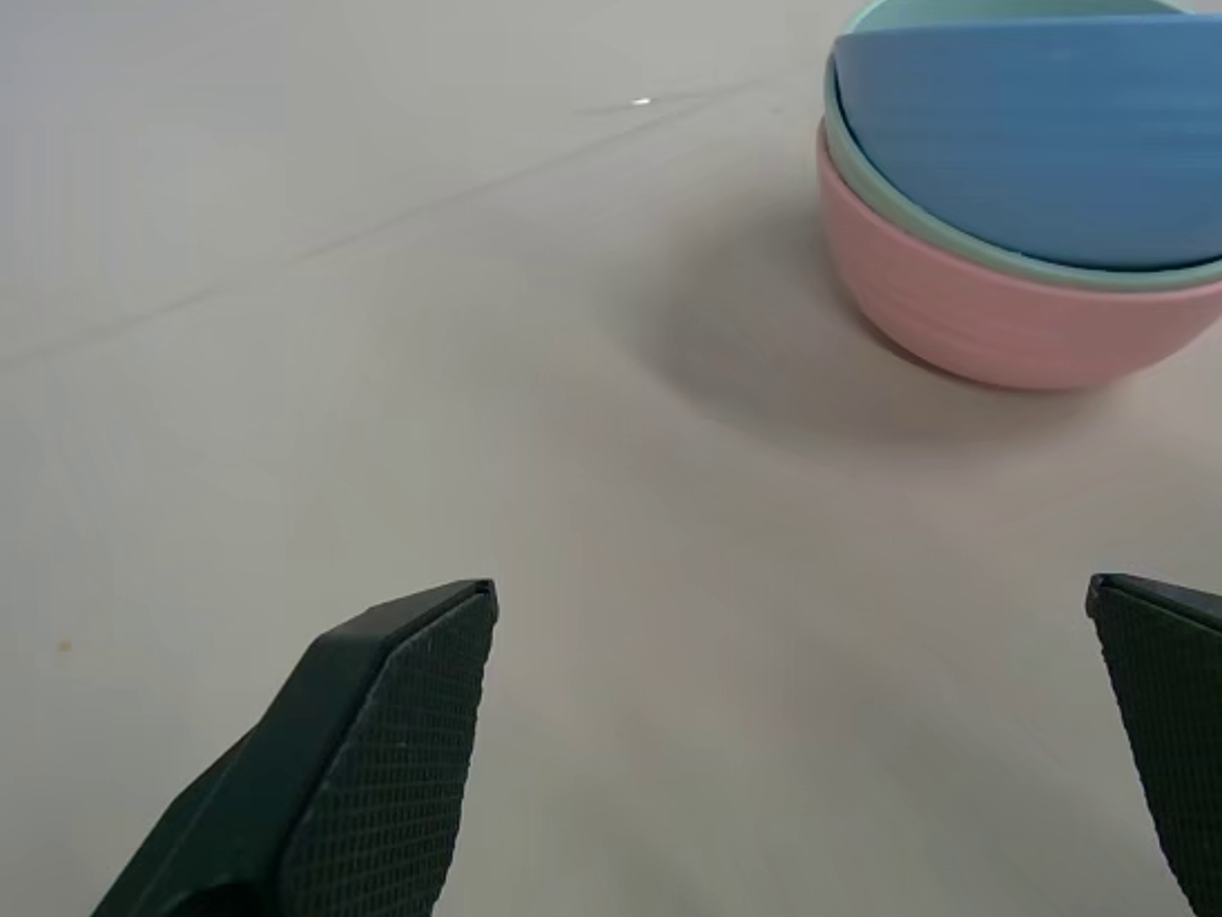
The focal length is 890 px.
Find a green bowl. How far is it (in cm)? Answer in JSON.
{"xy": [875, 190], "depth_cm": 22.1}
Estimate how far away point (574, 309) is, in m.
0.283
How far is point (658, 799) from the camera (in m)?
0.176
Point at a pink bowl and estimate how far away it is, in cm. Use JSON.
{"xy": [993, 326], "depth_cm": 22.5}
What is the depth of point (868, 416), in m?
0.259
